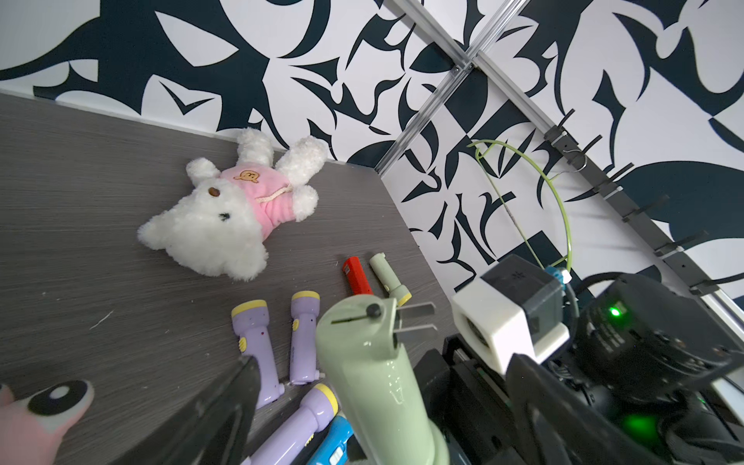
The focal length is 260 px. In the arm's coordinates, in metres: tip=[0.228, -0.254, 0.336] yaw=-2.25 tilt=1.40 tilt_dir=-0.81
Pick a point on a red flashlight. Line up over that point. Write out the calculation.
Red flashlight: at (356, 275)
Spot straight below the gripper: (335, 397)
Error right in the picture: about 0.153 m
Error up in the picture: about 0.306 m
Picture right, in the arm's axes = (cos(yaw), sin(yaw)) = (cos(-2.25), sin(-2.25)) = (-0.628, -0.778)
Picture up, in the arm's axes = (-sin(yaw), cos(yaw)) = (0.778, -0.628)
Move = error right * picture right + error up * picture up = 0.153 * (-0.628, -0.778) + 0.306 * (0.778, -0.628) = (0.142, -0.311) m
Target = tip + move = (0.228, -0.254) + (0.142, -0.311) = (0.370, -0.565) m
Distance to move = sqrt(0.142^2 + (-0.311)^2) = 0.342 m
Lined up before moving (within 0.02 m)? 0.342 >= 0.02, so no
